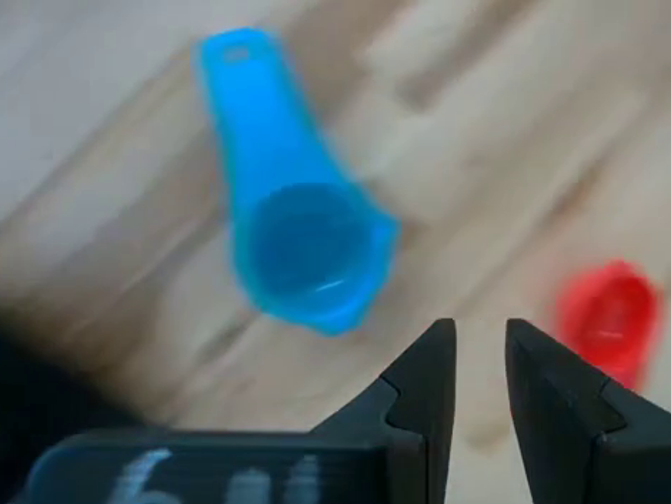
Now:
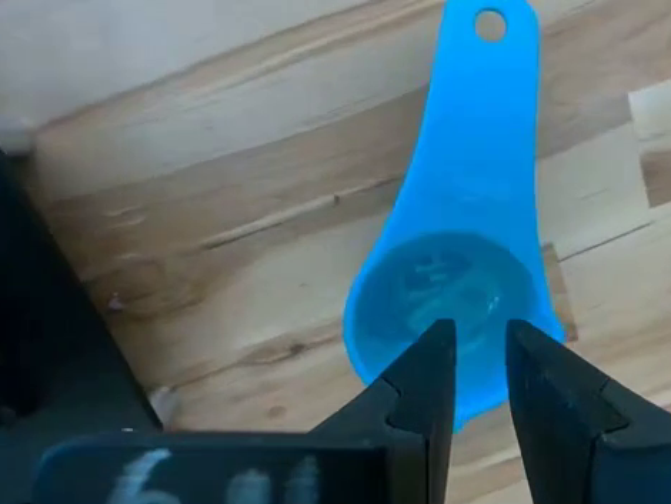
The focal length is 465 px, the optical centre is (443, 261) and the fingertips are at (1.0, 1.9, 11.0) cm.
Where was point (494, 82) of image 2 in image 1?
[258, 84]
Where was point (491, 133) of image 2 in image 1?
[271, 117]
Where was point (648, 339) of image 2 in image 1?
[470, 206]
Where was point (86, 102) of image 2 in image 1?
out of view
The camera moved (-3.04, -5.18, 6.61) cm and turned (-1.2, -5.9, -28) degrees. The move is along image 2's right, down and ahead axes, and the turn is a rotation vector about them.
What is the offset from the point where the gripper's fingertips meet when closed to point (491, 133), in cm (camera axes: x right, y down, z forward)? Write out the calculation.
Same point in image 1: (271, 117)
Lens distortion: small
Corrected for the turn = (271, 117) rotated by (1.2, 5.9, 28) degrees = (408, 58)
Parallax in x = 408 − 491 = -83 px
Pixels from centre = 408 − 443 = -35 px
Depth = (focal length × move right − pixels from centre × move ahead) ÷ parallax = (465 × (-3.04) − (-35) × 6.61) ÷ (-83) = (-1413.6 − (-231.35)) ÷ (-83) = -1182.25 ÷ (-83) = 14.2 cm
Right of the camera = (x − centre x) × depth ÷ focal length = (491 − 443) × 14.2 ÷ 465 = 1.5 cm
Down from the camera = (y − centre y) × depth ÷ focal length = (133 − 261) × 14.2 ÷ 465 = -3.9 cm
Offset = (right, down, depth) − fingertips = (1.5, -3.9, 14.2) − (1.0, 1.9, 11.0) = (0.5, -5.8, 3.2) cm
Between the fingers? no
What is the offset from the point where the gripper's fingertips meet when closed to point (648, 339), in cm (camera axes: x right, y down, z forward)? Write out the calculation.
Same point in image 1: (470, 206)
Lens distortion: small
Corrected for the turn = (470, 206) rotated by (1.2, 5.9, 28) degrees = (542, 227)
Parallax in y = 227 − 339 = -112 px
Pixels from centre = 227 − 261 = -34 px
Depth = (focal length × move down − pixels from centre × move ahead) ÷ parallax = (465 × (-5.18) − (-34) × 6.61) ÷ (-112) = (-2408.7 − (-224.74)) ÷ (-112) = -2183.96 ÷ (-112) = 19.5 cm
Right of the camera = (x − centre x) × depth ÷ focal length = (648 − 443) × 19.5 ÷ 465 = 8.6 cm
Down from the camera = (y − centre y) × depth ÷ focal length = (339 − 261) × 19.5 ÷ 465 = 3.3 cm
Offset = (right, down, depth) − fingertips = (8.6, 3.3, 19.5) − (1.0, 1.9, 11.0) = (7.6, 1.4, 8.5) cm
Between the fingers? no
